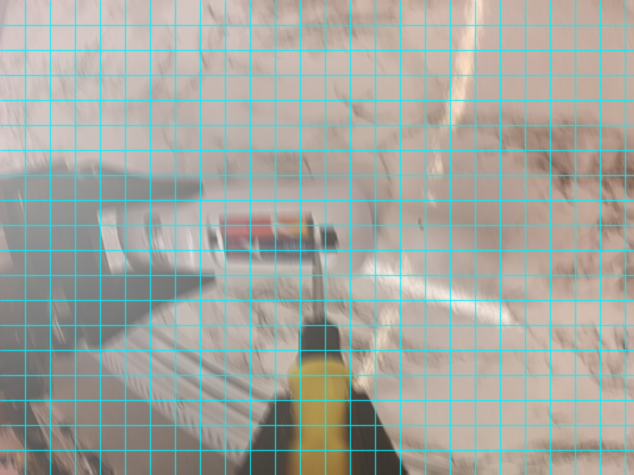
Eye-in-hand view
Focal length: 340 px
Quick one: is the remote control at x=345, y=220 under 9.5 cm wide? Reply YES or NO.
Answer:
YES
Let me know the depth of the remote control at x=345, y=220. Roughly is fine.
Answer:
15 cm
